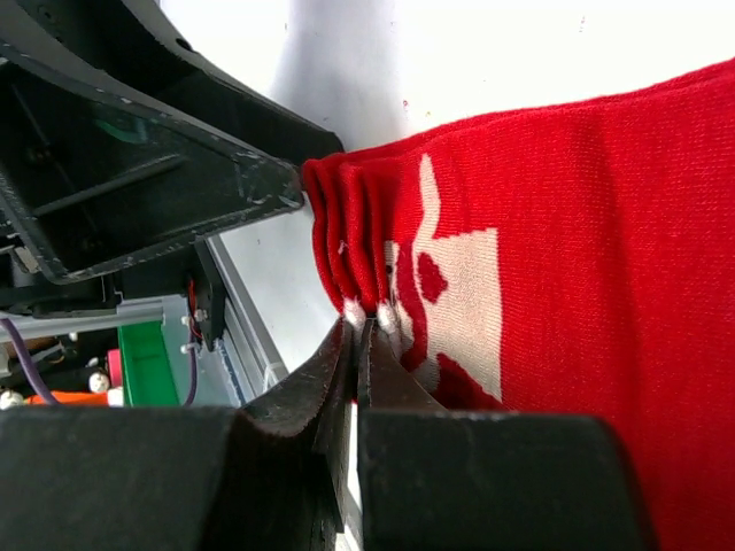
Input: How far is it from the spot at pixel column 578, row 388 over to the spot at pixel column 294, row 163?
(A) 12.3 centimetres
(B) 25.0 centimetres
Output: A
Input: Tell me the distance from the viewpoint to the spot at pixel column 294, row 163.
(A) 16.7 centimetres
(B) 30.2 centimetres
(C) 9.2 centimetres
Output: A
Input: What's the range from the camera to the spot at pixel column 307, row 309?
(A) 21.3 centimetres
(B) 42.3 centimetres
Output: A
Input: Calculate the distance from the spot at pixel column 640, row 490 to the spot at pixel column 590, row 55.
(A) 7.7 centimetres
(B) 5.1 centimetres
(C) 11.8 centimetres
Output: A
